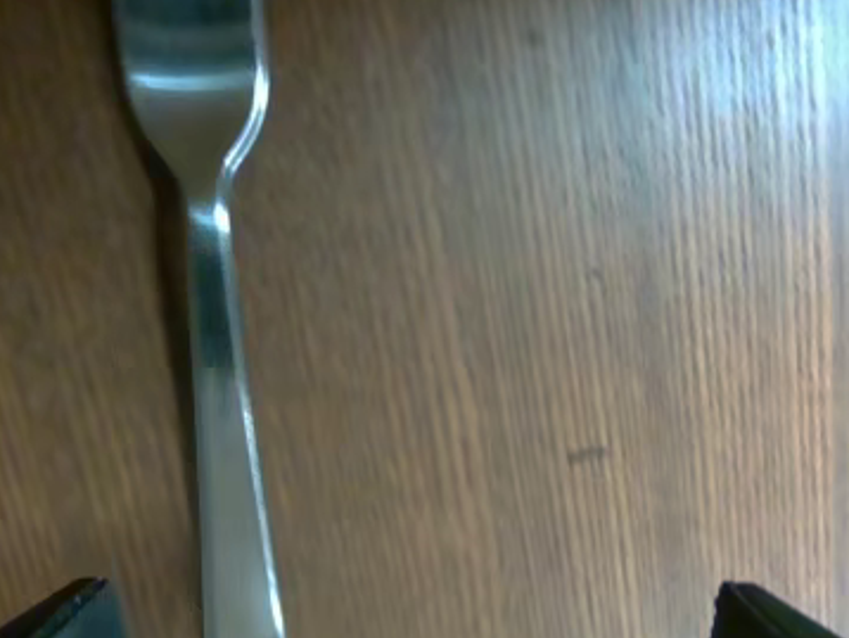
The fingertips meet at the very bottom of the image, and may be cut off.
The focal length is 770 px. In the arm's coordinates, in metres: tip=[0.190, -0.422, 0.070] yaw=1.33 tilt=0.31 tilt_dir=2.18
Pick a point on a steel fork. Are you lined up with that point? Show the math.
Steel fork: at (219, 340)
Going straight down, the gripper lands at: (336, 429)
Offset right in the image ≈ -0.025 m
Offset up in the image ≈ 0.021 m
Image right, in the arm's axes = (cos(yaw), sin(yaw)) = (cos(1.33), sin(1.33)) = (0.238, 0.971)
Image up, in the arm's axes = (-sin(yaw), cos(yaw)) = (-0.971, 0.238)
Move = offset right · image right + offset up · image up = -0.025 · (0.238, 0.971) + 0.021 · (-0.971, 0.238) = (-0.026, -0.019) m
Goal = tip + move = (0.190, -0.422) + (-0.026, -0.019) = (0.164, -0.441) m
Length of the move = √((-0.026)² + (-0.019)²) = 0.032 m
Lined up (within 0.02 m)? 0.032 ≥ 0.02, so no
